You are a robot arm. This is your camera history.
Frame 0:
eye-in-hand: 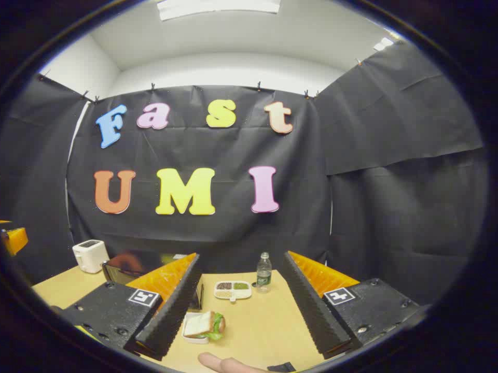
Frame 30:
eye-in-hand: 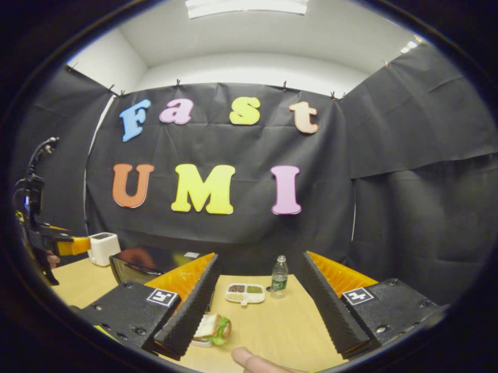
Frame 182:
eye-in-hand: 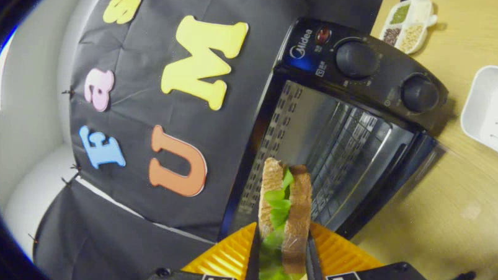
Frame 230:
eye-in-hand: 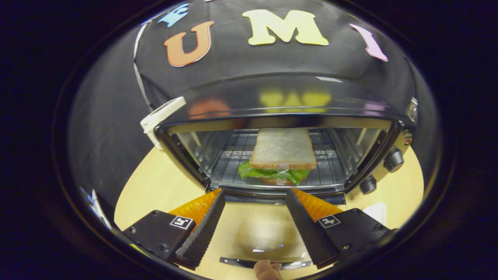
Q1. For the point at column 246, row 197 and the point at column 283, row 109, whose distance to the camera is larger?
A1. The point at column 246, row 197

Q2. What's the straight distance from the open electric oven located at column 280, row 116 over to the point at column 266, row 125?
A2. 16 mm

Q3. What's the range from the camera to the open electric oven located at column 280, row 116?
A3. 107 mm

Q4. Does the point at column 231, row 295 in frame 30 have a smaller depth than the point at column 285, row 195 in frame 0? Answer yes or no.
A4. Yes

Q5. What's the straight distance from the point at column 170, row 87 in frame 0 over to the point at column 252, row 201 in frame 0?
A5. 1163 mm

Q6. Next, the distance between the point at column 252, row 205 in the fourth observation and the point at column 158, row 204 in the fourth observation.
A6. 283 mm

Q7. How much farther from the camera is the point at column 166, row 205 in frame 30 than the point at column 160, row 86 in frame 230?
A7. 431 mm

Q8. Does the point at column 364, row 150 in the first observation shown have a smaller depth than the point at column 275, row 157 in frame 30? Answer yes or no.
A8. Yes

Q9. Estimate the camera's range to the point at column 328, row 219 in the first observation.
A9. 1037 mm

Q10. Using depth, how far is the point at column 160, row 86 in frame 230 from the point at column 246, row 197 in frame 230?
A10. 667 mm

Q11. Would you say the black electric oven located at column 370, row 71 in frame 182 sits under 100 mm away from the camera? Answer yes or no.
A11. No

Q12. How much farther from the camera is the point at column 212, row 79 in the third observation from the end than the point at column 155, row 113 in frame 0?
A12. 164 mm

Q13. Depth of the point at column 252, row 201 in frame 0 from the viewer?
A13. 987 mm

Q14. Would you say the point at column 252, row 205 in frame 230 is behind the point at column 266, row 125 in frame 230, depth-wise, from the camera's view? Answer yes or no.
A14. Yes

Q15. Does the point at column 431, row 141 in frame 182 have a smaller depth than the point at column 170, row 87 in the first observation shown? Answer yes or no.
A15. Yes

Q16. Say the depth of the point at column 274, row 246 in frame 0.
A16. 971 mm

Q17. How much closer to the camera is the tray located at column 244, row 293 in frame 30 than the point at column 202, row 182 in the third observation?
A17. 201 mm

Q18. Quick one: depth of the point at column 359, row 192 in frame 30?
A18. 890 mm

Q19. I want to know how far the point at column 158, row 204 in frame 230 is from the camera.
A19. 251 mm

